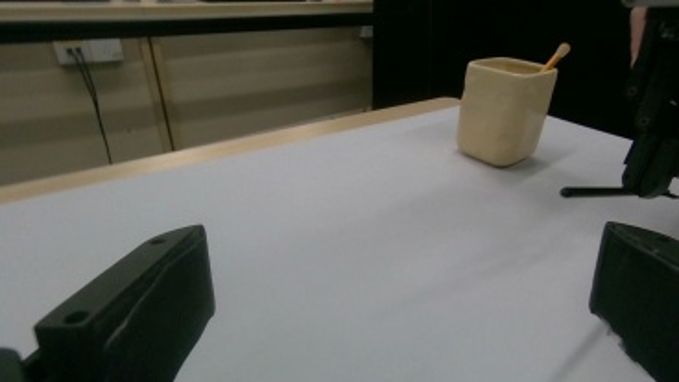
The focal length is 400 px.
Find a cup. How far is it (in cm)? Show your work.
Position in the image: (506, 96)
Opposite edges: (461, 103), (543, 119)
Apparent span = √((543 − 461)² + (119 − 103)²) = 84 px
Real span ≈ 9.6 cm
Depth = focal length × real span / apparent span = 400 × 9.6 / 84 = 45.7 cm
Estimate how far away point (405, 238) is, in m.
0.349
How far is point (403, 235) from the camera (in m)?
0.353
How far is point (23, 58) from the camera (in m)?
1.129
